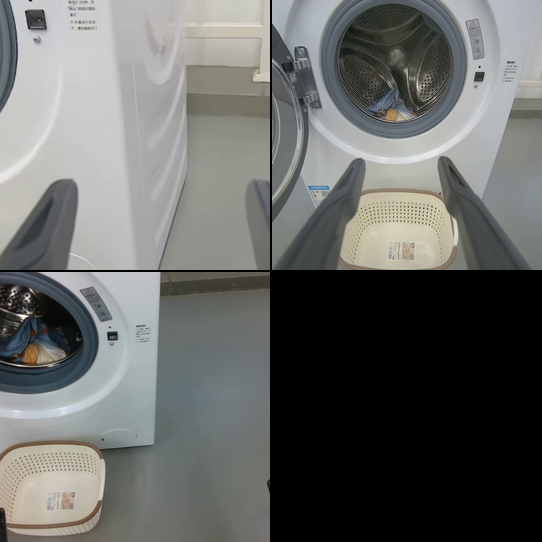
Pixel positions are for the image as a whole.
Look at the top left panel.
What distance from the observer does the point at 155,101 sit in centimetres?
58.4

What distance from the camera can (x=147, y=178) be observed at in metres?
0.578

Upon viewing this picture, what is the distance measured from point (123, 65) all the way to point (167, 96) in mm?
217

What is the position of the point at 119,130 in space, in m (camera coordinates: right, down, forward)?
(-0.015, -0.005, 0.469)

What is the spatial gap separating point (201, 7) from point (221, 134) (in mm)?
342

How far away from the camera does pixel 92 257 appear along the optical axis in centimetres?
57.9

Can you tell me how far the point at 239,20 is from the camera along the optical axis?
3.726 feet

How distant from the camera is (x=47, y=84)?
48.6 cm

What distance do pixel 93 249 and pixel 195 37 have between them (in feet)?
2.388

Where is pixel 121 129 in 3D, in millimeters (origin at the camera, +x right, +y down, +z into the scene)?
(-13, -7, 468)

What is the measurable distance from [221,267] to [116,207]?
27.3 centimetres

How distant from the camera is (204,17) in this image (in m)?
1.144

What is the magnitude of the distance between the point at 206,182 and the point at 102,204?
1.424 feet

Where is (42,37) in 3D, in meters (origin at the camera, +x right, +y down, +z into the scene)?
(-0.097, -0.105, 0.459)

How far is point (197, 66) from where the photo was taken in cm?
126.0

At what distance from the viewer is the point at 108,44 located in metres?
0.424

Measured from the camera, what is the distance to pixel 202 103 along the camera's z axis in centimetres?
115.9
